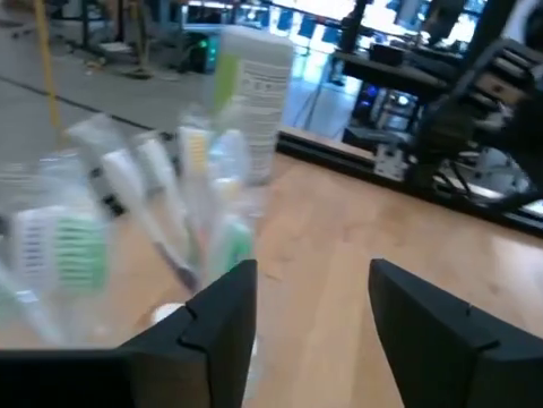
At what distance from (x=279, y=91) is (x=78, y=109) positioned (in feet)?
9.386

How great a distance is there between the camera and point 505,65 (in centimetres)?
25.2

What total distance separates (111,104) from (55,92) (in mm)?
469

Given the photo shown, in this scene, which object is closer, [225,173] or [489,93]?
[225,173]

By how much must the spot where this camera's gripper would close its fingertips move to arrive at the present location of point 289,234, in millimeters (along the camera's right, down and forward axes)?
(11, 19, 369)

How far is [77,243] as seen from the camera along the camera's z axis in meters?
0.134

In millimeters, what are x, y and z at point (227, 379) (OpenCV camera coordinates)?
(-9, 34, 71)

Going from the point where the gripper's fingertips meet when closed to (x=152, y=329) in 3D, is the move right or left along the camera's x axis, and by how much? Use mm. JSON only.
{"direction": "left", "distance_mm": 33}

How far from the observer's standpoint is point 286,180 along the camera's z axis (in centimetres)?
61.4

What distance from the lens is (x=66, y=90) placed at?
3.133 meters

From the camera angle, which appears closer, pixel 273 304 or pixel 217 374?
pixel 217 374

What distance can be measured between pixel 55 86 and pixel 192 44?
179.5cm

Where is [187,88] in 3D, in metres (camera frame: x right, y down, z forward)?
(-0.897, -1.224, 3.932)

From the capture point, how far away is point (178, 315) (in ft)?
0.231

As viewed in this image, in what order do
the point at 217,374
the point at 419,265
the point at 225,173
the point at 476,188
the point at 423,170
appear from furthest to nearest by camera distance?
the point at 476,188, the point at 423,170, the point at 419,265, the point at 225,173, the point at 217,374

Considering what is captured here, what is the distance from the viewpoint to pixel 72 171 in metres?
0.158

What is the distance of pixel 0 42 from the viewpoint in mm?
3902

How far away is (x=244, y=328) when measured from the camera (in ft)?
0.277

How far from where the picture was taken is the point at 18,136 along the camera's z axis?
7.539 feet

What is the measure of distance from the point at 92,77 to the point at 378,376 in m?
4.012

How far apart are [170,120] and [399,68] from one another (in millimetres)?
2291

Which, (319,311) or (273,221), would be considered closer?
(319,311)

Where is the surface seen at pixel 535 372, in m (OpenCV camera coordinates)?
(0.033, 0.021, 0.045)

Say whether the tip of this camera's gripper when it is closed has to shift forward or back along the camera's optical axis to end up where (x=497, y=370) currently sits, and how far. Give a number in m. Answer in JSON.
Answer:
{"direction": "back", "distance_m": 0.057}

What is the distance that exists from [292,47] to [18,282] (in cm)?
44.7

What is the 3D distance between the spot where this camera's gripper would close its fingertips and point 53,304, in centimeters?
9.6

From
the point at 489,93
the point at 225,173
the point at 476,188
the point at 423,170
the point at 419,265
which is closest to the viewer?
the point at 225,173
